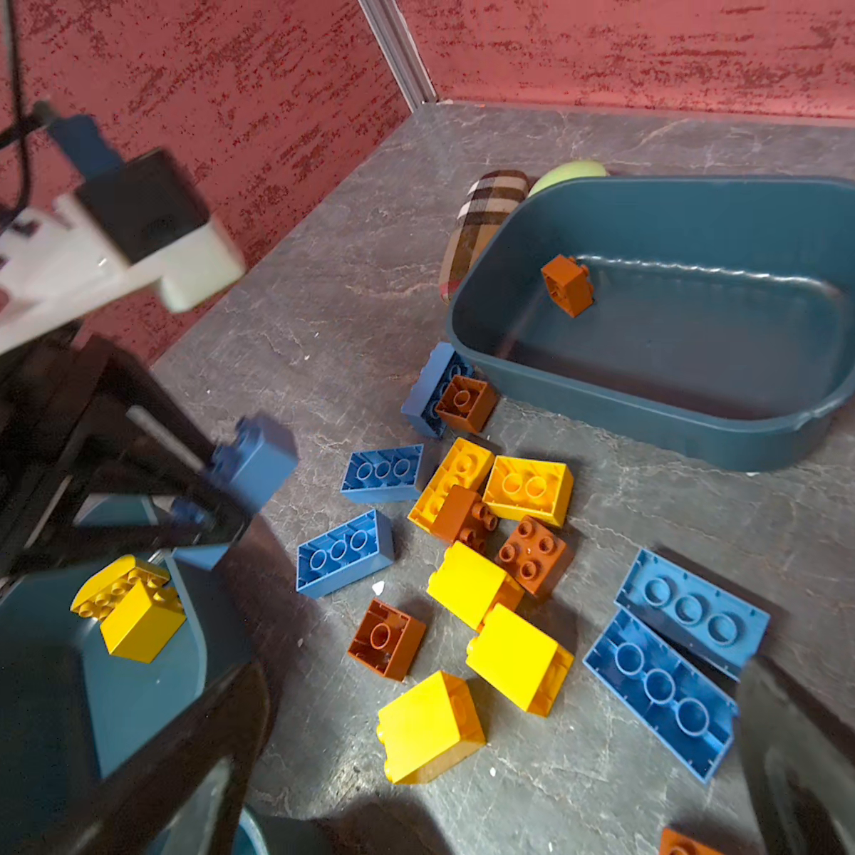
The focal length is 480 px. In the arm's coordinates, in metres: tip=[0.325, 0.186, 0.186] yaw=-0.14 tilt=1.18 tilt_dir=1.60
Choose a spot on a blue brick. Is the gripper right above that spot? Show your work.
Blue brick: at (680, 705)
Spot straight below the gripper: (630, 764)
Error right in the image ≈ 0.028 m
Error up in the image ≈ 0.017 m
Image right, in the arm's axes = (cos(yaw), sin(yaw)) = (cos(-0.14), sin(-0.14)) = (0.990, -0.140)
Image up, in the arm's axes = (-sin(yaw), cos(yaw)) = (0.140, 0.990)
Move = error right * image right + error up * image up = 0.028 * (0.990, -0.140) + 0.017 * (0.140, 0.990) = (0.030, 0.013) m
New position = tip + move = (0.325, 0.186) + (0.030, 0.013) = (0.355, 0.199) m
Length of the move = sqrt(0.030^2 + 0.013^2) = 0.033 m
Lined up (within 0.02 m)? 0.033 >= 0.02, so no
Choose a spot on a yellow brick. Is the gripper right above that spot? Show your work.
Yellow brick: at (432, 734)
Spot straight below the gripper: (630, 764)
Error right in the image ≈ -0.087 m
Error up in the image ≈ 0.012 m
Image right, in the arm's axes = (cos(yaw), sin(yaw)) = (cos(-0.14), sin(-0.14)) = (0.990, -0.140)
Image up, in the arm's axes = (-sin(yaw), cos(yaw)) = (0.140, 0.990)
Move = error right * image right + error up * image up = -0.087 * (0.990, -0.140) + 0.012 * (0.140, 0.990) = (-0.084, 0.024) m
New position = tip + move = (0.325, 0.186) + (-0.084, 0.024) = (0.241, 0.210) m
Length of the move = sqrt((-0.084)^2 + 0.024^2) = 0.087 m
Lined up (within 0.02 m)? 0.087 >= 0.02, so no
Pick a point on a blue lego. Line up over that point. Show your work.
Blue lego: at (708, 621)
Spot straight below the gripper: (630, 764)
Error right in the image ≈ 0.049 m
Error up in the image ≈ 0.049 m
Image right, in the arm's axes = (cos(yaw), sin(yaw)) = (cos(-0.14), sin(-0.14)) = (0.990, -0.140)
Image up, in the arm's axes = (-sin(yaw), cos(yaw)) = (0.140, 0.990)
Move = error right * image right + error up * image up = 0.049 * (0.990, -0.140) + 0.049 * (0.140, 0.990) = (0.055, 0.042) m
New position = tip + move = (0.325, 0.186) + (0.055, 0.042) = (0.380, 0.228) m
Length of the move = sqrt(0.055^2 + 0.042^2) = 0.069 m
Lined up already (within 0.02 m)? 0.069 >= 0.02, so no
